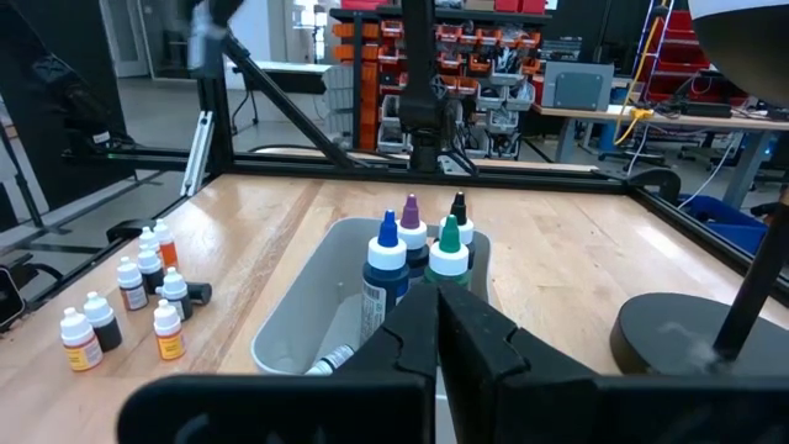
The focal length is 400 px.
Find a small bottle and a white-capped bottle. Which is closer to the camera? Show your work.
Small bottle: at (170, 344), depth ~ 29.8 cm
White-capped bottle: at (130, 276), depth ~ 34.3 cm
Comparison: 29.8 < 34.3
Closer: small bottle
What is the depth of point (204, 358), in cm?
30.7
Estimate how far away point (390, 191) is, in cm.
66.2
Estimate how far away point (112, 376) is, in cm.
28.5
